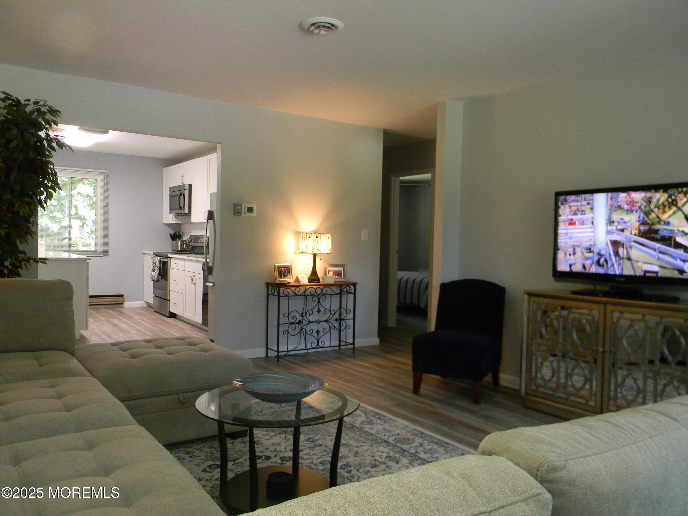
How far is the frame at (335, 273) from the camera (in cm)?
578.1
